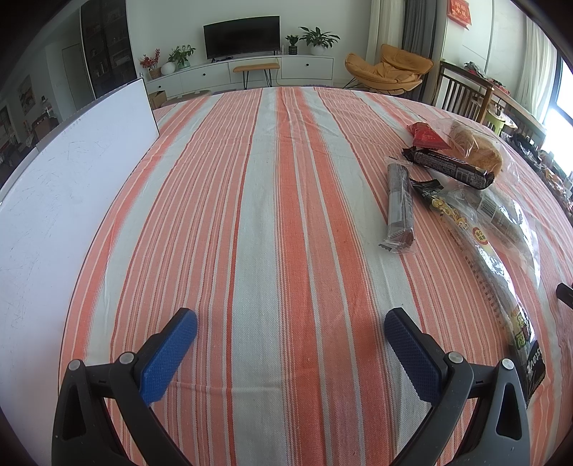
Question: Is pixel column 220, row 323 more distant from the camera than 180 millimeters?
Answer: Nope

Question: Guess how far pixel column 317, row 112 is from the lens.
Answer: 283 millimeters

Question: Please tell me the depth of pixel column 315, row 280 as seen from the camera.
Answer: 121 millimeters

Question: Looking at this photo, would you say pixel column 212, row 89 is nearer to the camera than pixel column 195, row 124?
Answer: Nope

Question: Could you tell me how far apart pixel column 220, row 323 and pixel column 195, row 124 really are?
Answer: 285 millimeters

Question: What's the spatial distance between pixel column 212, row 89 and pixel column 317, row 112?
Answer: 2473 millimeters

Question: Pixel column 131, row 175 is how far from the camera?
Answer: 203 millimeters

